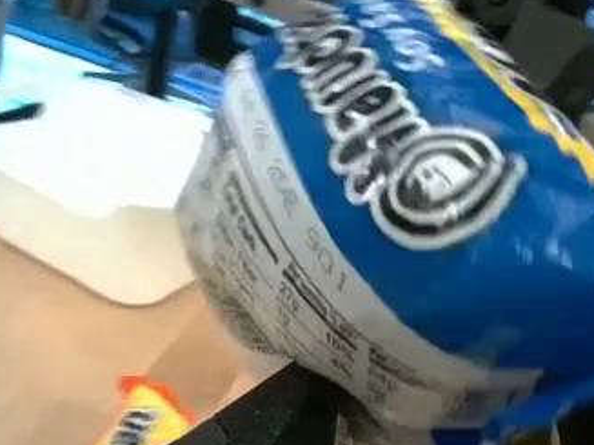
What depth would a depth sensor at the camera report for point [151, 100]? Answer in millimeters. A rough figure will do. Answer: 541 mm.
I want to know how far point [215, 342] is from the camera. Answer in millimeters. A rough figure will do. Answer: 394 mm.
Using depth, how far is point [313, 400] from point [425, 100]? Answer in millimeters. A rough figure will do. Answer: 45 mm.
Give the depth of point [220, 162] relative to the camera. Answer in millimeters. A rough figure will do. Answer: 96 mm.
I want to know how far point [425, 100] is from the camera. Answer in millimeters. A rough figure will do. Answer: 77 mm.
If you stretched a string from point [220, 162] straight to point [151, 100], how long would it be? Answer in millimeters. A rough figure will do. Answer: 468 mm.
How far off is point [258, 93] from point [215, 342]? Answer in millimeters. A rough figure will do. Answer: 321 mm.
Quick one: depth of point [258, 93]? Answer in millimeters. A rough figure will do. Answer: 92 mm.
